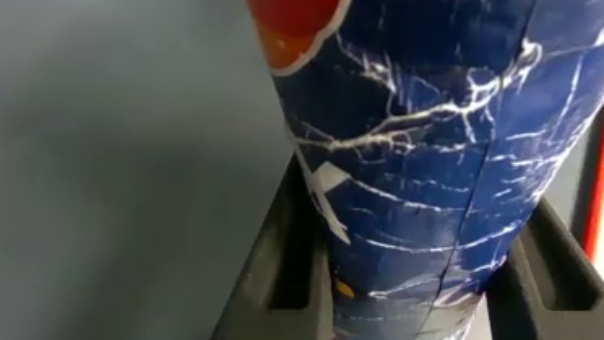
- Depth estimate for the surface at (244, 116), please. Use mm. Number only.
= 248
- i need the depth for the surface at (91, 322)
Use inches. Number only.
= 8.2
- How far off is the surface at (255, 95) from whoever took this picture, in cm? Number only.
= 25.2
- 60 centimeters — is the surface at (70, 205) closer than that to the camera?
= Yes
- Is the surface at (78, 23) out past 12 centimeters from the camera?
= Yes
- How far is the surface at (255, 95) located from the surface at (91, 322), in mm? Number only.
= 117
